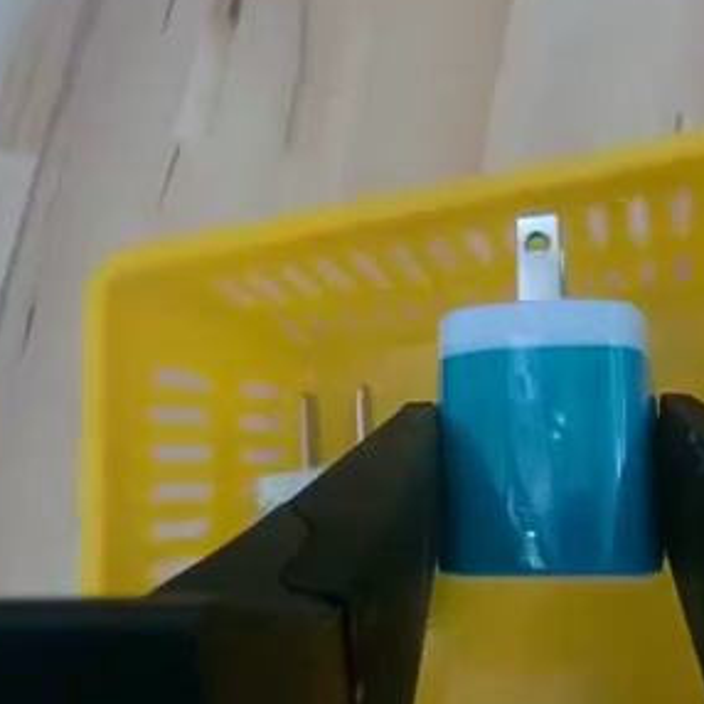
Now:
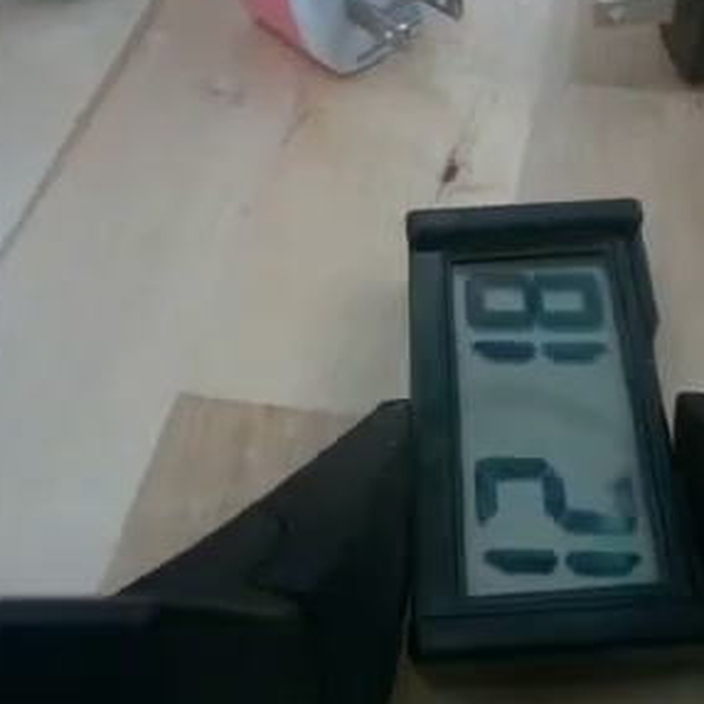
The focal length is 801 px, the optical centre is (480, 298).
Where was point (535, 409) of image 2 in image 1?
out of view
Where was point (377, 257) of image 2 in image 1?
out of view
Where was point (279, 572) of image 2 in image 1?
on the gripper
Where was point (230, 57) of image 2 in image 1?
out of view
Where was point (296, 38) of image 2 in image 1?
out of view
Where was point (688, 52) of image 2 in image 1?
out of view
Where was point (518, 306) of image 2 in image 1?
out of view
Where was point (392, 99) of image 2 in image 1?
out of view
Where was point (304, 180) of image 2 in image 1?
out of view
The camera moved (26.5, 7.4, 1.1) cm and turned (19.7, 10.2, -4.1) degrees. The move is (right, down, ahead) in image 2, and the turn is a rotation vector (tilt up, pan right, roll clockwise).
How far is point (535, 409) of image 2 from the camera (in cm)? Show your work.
Match in image 1: out of view, so can't triangulate
Depth by eye ≈ 10.3 cm
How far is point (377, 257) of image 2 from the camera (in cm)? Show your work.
Match in image 1: out of view, so can't triangulate
Depth by eye ≈ 13.3 cm
